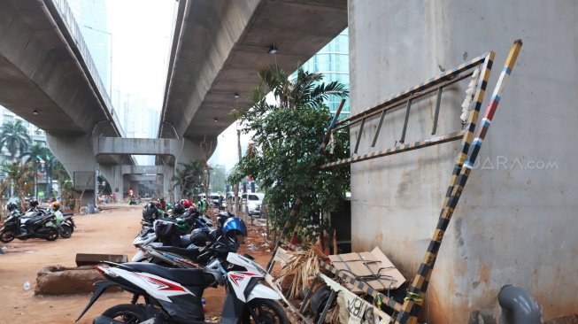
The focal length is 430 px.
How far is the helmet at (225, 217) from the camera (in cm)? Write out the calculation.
Edge pixels: (217, 226), (231, 213)
Actual size ≈ 21.9 cm
Size in the image = √((231 - 217)² + (226 - 213)²) = 19 px
Depth = focal length × actual size / size in the image = 430 × 21.9 / 19 = 495.6 cm
